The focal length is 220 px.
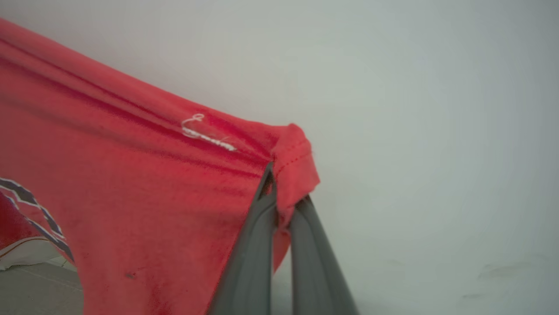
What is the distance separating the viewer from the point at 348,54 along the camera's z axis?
0.691 feet

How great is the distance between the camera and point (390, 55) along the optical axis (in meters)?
0.213

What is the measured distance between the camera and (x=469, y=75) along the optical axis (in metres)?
0.236

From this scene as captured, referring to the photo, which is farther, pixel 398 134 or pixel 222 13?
pixel 398 134

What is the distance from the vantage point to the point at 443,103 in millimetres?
238

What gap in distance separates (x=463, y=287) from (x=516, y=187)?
0.730ft

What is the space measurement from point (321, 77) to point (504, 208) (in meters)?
0.343

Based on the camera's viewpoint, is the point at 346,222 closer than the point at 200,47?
No

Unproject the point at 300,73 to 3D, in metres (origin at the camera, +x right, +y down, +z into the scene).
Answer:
(0.022, -0.084, 0.221)

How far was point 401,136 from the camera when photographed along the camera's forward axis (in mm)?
247

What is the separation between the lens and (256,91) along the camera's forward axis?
0.233 meters

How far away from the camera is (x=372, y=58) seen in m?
0.212

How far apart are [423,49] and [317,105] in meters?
0.122

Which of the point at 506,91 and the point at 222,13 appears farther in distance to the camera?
the point at 506,91

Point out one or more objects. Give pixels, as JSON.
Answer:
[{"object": "garment", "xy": [131, 184]}]

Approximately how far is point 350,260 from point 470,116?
27.1 centimetres

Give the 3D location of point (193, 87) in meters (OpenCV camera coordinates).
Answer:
(-0.094, -0.074, 0.234)

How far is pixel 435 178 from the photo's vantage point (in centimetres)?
27.2
